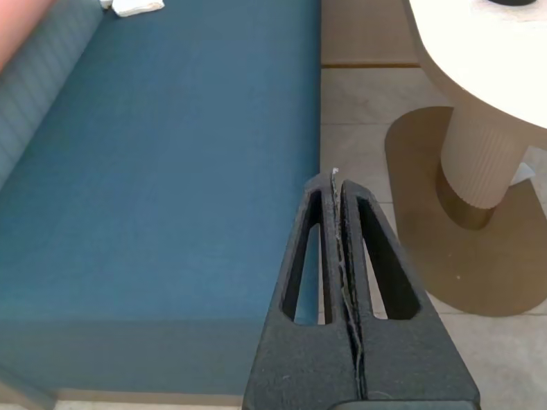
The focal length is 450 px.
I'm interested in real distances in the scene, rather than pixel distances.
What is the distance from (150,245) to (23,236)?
0.19 metres

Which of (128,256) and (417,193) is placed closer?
(128,256)

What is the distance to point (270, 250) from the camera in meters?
0.64

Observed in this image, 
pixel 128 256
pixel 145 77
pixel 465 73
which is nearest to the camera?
pixel 465 73

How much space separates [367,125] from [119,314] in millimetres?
1049

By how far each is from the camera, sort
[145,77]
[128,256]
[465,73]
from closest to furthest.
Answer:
1. [465,73]
2. [128,256]
3. [145,77]

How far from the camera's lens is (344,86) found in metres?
1.54

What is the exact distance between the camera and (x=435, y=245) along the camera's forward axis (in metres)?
1.13

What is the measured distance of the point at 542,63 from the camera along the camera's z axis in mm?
389

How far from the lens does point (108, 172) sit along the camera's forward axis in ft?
2.43

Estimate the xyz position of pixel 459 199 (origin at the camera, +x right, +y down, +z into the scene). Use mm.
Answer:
(467, -16, 1116)

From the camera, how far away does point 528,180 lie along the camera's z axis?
1239 mm

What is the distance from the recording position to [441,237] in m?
1.15

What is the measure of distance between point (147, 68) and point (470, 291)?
872 millimetres

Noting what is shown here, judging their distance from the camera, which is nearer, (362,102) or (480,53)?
(480,53)

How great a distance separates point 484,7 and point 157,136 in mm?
542

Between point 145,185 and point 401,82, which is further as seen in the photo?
point 401,82

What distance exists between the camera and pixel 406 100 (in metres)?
1.48

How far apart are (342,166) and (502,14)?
0.89 meters

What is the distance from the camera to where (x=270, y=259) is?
2.059ft

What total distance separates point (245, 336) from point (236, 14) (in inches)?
29.08

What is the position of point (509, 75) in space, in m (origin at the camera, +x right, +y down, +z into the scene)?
(0.204, -0.113, 0.382)

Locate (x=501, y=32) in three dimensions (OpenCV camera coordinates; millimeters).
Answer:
(219, -165, 423)
